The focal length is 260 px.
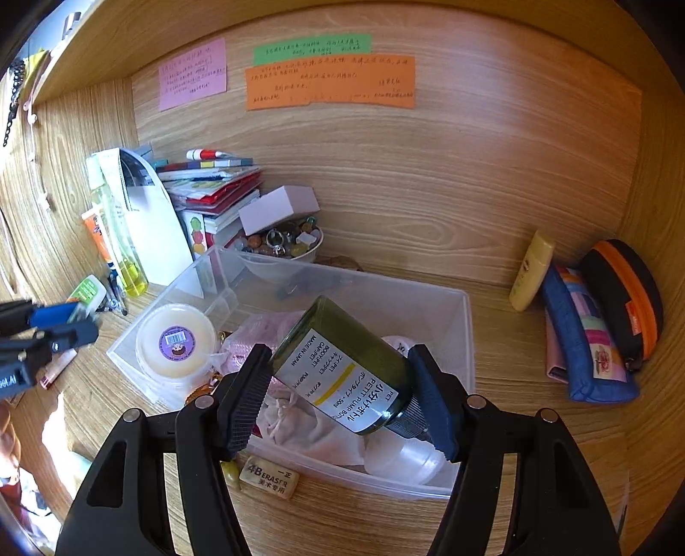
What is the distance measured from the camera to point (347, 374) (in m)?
0.089

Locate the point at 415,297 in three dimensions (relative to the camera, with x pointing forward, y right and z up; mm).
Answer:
(218, 65, -12)

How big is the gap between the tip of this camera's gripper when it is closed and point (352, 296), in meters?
0.112

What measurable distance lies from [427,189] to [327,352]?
258 mm

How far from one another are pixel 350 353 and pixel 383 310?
0.150 m

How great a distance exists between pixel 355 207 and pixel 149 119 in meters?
0.395

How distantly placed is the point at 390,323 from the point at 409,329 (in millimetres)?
20

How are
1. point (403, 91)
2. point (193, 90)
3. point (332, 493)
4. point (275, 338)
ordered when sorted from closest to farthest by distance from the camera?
point (332, 493) → point (275, 338) → point (403, 91) → point (193, 90)

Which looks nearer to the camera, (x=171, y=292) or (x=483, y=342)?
(x=171, y=292)

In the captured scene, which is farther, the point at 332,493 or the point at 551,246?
the point at 551,246

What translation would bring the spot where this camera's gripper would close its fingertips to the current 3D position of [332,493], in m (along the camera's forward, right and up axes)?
(0.016, -0.005, -0.112)

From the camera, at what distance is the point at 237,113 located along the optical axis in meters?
0.279

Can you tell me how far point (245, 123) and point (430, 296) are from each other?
0.307m

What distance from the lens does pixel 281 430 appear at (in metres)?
0.147

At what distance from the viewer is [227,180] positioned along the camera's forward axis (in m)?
0.254

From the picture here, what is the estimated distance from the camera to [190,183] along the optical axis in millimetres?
253

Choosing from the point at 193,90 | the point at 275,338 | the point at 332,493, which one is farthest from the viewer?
the point at 193,90

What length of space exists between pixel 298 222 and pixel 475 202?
21.7 centimetres

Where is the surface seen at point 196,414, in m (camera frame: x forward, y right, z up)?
(0.062, -0.041, -0.038)

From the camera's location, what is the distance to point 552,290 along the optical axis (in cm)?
22.9

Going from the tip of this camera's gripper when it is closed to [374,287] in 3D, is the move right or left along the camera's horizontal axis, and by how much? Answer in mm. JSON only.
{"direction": "right", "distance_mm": 30}

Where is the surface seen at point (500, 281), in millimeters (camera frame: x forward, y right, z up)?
(319, 225, 4)

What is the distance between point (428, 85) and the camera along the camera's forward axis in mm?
208

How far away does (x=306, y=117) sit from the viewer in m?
0.267

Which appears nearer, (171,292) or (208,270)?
(171,292)

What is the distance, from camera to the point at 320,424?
0.153 metres

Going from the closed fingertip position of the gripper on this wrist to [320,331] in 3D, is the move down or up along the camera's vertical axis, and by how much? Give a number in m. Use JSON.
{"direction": "up", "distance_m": 0.020}
